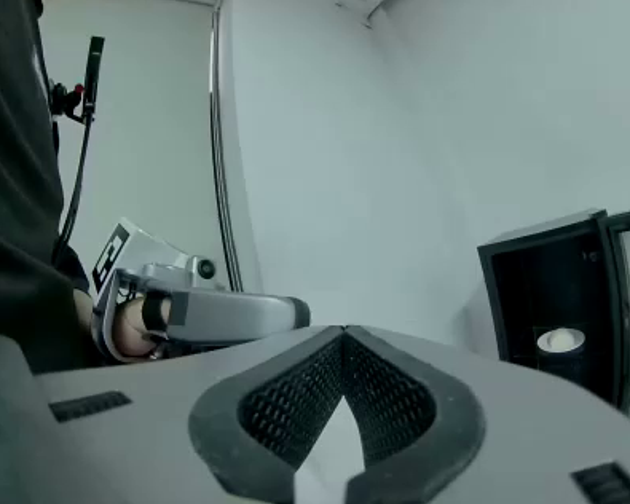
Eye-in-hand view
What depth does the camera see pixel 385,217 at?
~37.4 in

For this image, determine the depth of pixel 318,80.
~36.3 in

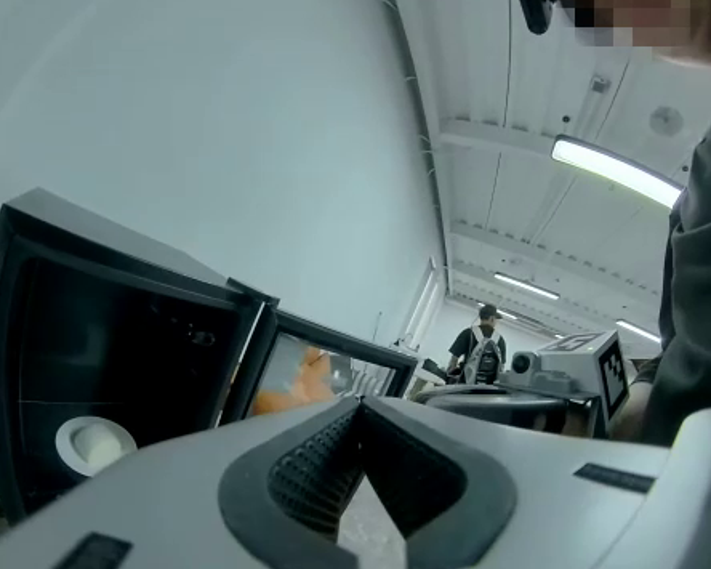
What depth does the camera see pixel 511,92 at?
~49.1 in

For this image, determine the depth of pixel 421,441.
~2.8 in

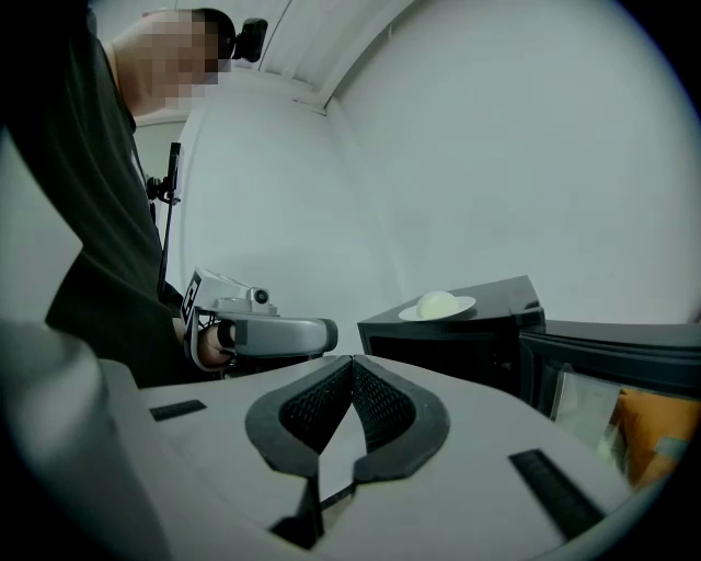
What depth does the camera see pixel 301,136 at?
~35.5 in

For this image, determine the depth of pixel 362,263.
~35.2 in

